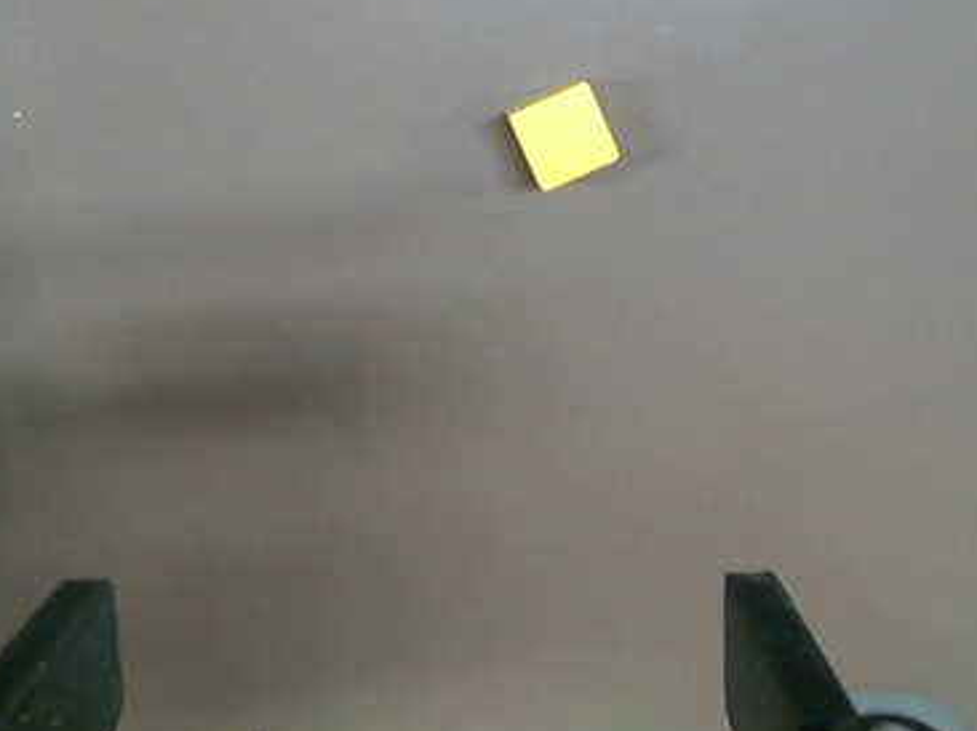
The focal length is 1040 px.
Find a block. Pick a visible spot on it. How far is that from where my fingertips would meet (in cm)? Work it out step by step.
Where the fingertips would meet: pixel (421, 593), depth: about 16.4 cm
Block: pixel (564, 132), depth: about 61.2 cm
Ahead = object depth - fingertip depth = 61.2 - 16.4 = 44.8 cm
Right of the fingertips: about 5.5 cm
Down from the fingertips: about -11.0 cm
Straight-line distance = sqrt(ahead^2 + right^2 + down^2) = sqrt(44.8^2 + 5.5^2 + (-11.0)^2) = 46.5 cm
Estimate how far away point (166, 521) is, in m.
0.69
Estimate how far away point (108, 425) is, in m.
0.68
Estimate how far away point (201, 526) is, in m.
0.69
